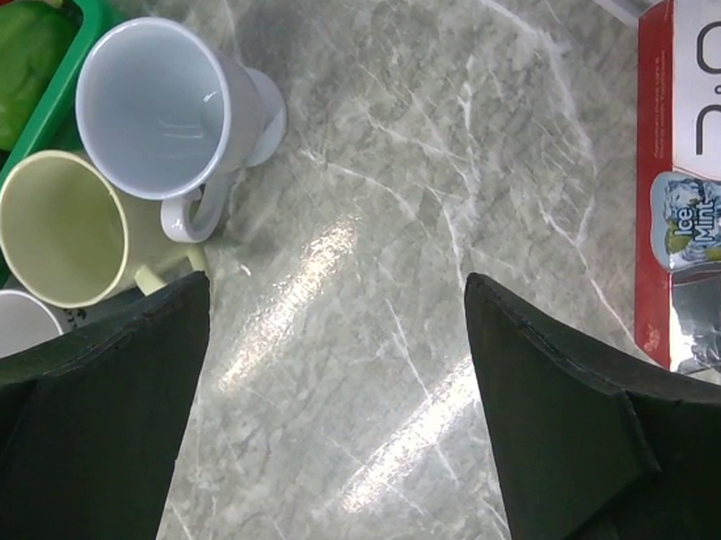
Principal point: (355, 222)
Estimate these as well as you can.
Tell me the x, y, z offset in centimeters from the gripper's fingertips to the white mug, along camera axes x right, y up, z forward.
(-10.1, 8.0, 12.6)
